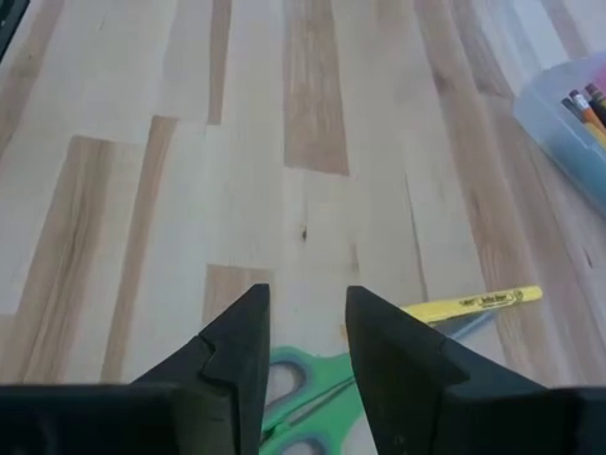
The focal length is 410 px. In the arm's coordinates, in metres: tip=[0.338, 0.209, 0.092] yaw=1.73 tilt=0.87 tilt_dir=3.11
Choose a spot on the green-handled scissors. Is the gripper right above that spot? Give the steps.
Green-handled scissors: at (301, 394)
Where the gripper would land: (241, 369)
Gap right in the picture: about 0.029 m
Gap up in the picture: about -0.012 m
Picture right, in the arm's axes = (cos(yaw), sin(yaw)) = (cos(1.73), sin(1.73)) = (-0.159, 0.987)
Picture up, in the arm's axes = (-sin(yaw), cos(yaw)) = (-0.987, -0.159)
Move = gap right * picture right + gap up * picture up = 0.029 * (-0.159, 0.987) + (-0.012) * (-0.987, -0.159) = (0.007, 0.031) m
Goal = tip + move = (0.338, 0.209) + (0.007, 0.031) = (0.345, 0.240) m
Distance to move = sqrt(0.007^2 + 0.031^2) = 0.032 m
Lined up (within 0.02 m)? 0.032 >= 0.02, so no
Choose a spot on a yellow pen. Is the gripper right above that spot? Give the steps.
Yellow pen: at (471, 303)
Where the gripper would land: (241, 369)
Gap right in the picture: about 0.139 m
Gap up in the picture: about 0.043 m
Picture right, in the arm's axes = (cos(yaw), sin(yaw)) = (cos(1.73), sin(1.73)) = (-0.159, 0.987)
Picture up, in the arm's axes = (-sin(yaw), cos(yaw)) = (-0.987, -0.159)
Move = gap right * picture right + gap up * picture up = 0.139 * (-0.159, 0.987) + 0.043 * (-0.987, -0.159) = (-0.065, 0.130) m
Goal = tip + move = (0.338, 0.209) + (-0.065, 0.130) = (0.273, 0.339) m
Distance to move = sqrt((-0.065)^2 + 0.130^2) = 0.145 m
Lined up (within 0.02 m)? 0.145 >= 0.02, so no
